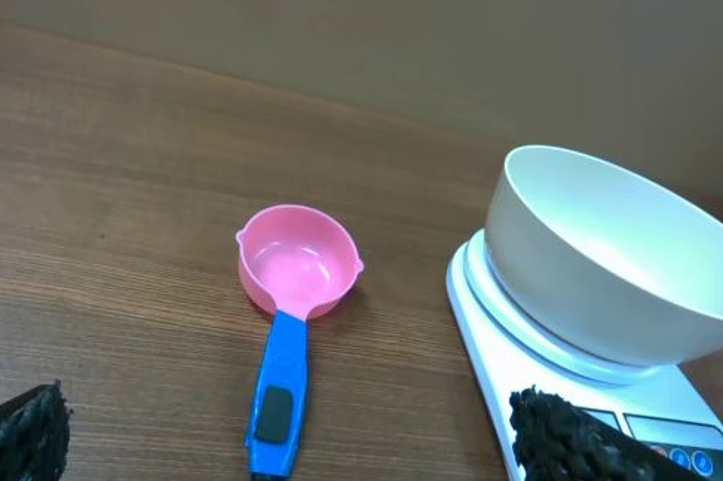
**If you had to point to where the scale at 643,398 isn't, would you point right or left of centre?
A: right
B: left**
B

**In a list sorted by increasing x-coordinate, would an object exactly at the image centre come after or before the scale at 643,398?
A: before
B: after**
A

